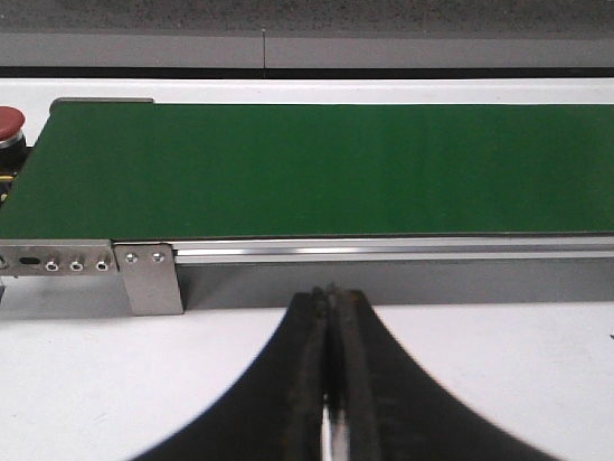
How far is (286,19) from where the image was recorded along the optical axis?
554mm

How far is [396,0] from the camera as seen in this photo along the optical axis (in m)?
0.541

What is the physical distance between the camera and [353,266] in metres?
0.417

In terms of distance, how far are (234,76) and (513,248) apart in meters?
0.380

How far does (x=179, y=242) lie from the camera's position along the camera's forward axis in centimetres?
33.7

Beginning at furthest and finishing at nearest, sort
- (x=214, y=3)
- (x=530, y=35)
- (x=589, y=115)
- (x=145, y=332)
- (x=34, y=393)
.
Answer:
1. (x=530, y=35)
2. (x=214, y=3)
3. (x=589, y=115)
4. (x=145, y=332)
5. (x=34, y=393)

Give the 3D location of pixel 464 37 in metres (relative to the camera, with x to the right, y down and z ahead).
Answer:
(0.170, -0.208, 0.580)

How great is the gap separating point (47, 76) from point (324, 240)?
1.371ft

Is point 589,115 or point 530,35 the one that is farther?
point 530,35

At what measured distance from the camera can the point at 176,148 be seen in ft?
1.312

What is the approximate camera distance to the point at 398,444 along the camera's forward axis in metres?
0.064

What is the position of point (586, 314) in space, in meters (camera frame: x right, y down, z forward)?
(0.198, 0.060, 0.389)

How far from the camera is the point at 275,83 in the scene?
1.958 ft

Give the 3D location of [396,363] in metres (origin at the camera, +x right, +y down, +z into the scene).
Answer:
(0.014, 0.021, 0.087)

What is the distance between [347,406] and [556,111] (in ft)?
1.429

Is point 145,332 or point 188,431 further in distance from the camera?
point 145,332

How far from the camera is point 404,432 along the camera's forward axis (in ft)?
0.220

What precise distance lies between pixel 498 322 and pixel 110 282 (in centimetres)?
27.5

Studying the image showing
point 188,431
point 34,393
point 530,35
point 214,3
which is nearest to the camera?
point 188,431

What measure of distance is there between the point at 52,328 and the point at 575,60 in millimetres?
586

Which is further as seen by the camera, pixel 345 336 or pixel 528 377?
pixel 528 377

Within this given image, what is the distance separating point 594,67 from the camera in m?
0.616

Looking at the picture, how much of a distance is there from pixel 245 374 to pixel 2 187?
0.376 metres
